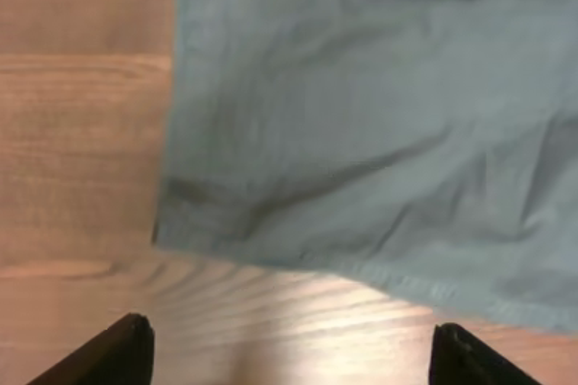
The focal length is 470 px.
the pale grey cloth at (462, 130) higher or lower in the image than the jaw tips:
higher
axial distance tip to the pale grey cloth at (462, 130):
26 cm
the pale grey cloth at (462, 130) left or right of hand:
right
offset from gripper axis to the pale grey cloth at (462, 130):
right by 12 cm / down by 5 cm
